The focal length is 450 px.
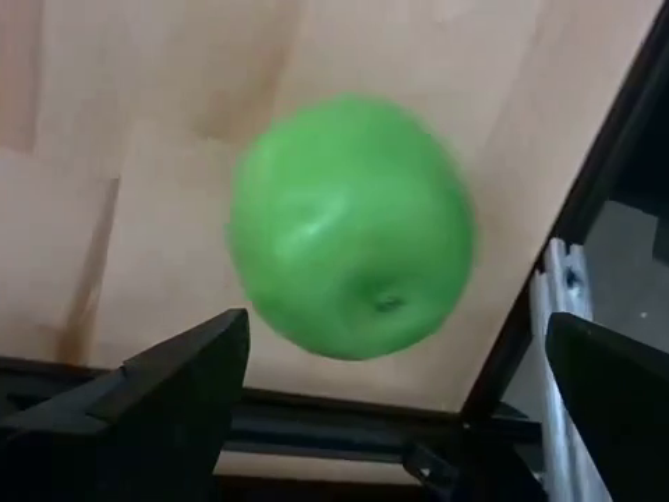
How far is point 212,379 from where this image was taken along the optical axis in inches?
3.41

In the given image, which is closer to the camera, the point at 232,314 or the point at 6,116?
the point at 232,314

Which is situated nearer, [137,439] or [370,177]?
[137,439]

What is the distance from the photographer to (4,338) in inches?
8.14

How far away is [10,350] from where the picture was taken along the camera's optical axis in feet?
0.687

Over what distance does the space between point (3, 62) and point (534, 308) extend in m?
0.255

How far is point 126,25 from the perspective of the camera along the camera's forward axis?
0.169m

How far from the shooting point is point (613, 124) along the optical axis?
0.732ft

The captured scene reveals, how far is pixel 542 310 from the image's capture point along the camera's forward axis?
23.1 cm

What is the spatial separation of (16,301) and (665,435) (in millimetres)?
232

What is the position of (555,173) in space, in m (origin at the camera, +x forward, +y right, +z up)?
(0.230, 0.117, 0.041)

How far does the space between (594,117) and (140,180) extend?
218mm

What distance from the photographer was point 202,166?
7.66 inches

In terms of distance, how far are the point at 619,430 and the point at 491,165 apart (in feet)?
0.538

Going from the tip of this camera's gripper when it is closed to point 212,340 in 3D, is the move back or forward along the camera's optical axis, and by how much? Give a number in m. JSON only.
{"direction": "back", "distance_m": 0.021}

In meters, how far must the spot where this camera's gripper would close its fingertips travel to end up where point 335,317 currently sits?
0.053

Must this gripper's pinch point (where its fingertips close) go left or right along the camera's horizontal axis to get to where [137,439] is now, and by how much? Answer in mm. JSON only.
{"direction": "left", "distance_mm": 45}

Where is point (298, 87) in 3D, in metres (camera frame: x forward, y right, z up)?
(0.189, -0.014, 0.068)

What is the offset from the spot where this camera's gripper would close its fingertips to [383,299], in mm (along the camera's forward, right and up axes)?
(50, 0, 3)

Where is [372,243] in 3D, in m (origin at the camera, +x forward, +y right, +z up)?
(0.144, 0.012, 0.002)

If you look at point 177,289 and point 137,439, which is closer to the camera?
point 137,439

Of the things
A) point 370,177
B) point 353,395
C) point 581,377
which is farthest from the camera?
point 353,395

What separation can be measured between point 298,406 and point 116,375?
18.3 centimetres

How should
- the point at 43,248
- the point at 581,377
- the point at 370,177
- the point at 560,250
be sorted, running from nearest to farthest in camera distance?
the point at 581,377 → the point at 370,177 → the point at 43,248 → the point at 560,250

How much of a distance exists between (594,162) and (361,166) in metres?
0.156

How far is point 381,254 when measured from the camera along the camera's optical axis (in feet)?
0.478

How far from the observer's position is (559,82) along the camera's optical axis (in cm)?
20.9
